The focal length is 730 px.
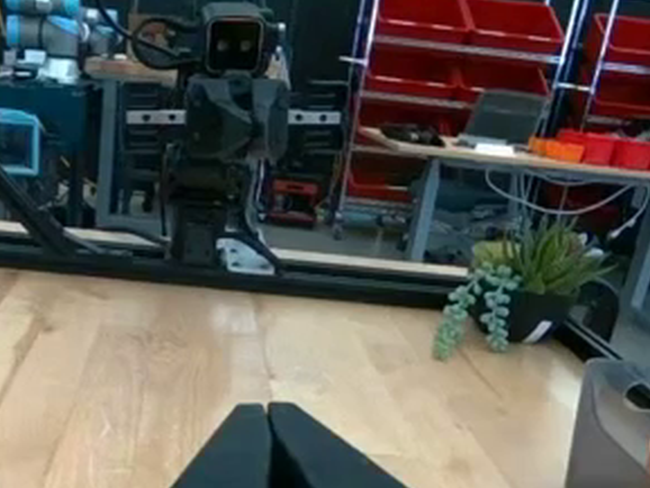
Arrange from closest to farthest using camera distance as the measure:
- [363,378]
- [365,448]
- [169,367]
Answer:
[365,448]
[169,367]
[363,378]

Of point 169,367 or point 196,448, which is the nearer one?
point 196,448

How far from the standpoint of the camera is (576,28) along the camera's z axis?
4627 millimetres

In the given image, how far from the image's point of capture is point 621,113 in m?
4.675

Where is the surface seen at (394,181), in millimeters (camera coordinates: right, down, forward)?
(354, -334, 4132)

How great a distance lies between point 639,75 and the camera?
182.89 inches

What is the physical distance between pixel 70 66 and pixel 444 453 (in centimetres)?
240.1

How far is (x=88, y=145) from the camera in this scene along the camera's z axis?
2.620 meters

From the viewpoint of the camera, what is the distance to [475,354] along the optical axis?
67.1 cm

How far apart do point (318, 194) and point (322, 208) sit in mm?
84

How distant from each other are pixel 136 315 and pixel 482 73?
407.8 centimetres

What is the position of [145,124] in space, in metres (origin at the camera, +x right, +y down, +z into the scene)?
(-0.145, -0.096, 0.577)

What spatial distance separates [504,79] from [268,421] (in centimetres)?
458.2

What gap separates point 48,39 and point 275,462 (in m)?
2.750

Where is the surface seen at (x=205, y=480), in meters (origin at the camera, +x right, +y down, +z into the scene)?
(-0.013, 0.025, 0.075)

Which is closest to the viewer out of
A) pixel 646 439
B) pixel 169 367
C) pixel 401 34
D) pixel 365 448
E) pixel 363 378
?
pixel 646 439

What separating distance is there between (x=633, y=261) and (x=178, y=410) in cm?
367.3

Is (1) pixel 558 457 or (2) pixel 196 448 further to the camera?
(1) pixel 558 457

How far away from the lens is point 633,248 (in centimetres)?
395.6

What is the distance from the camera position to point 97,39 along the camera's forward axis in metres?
2.613

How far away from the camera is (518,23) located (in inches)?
175.67

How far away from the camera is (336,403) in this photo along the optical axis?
529 mm

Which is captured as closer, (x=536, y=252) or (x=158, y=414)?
(x=158, y=414)
